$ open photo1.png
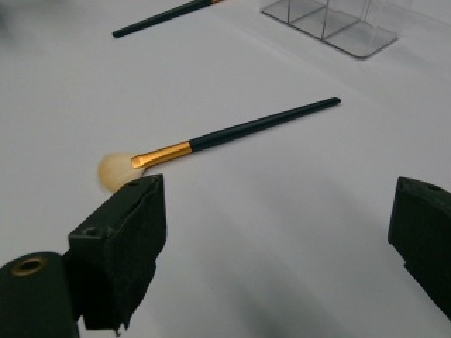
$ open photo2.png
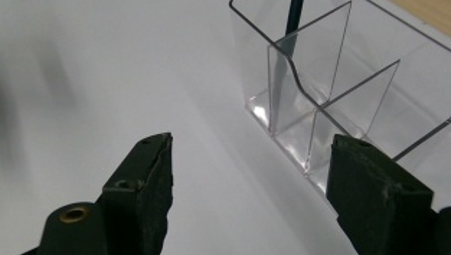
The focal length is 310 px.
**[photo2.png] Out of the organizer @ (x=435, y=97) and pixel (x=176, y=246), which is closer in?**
the organizer @ (x=435, y=97)

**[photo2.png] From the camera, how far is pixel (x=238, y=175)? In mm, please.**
roughly 239 mm

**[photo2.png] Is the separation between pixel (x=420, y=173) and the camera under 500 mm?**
yes

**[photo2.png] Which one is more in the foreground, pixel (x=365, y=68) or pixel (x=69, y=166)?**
pixel (x=365, y=68)

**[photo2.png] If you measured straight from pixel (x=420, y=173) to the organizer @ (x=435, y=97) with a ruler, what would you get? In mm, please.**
roughly 78 mm

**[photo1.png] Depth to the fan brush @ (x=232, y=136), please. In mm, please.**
roughly 197 mm

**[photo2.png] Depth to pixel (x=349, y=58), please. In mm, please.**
roughly 214 mm

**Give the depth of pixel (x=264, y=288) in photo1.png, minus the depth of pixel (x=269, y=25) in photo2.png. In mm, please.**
-82 mm

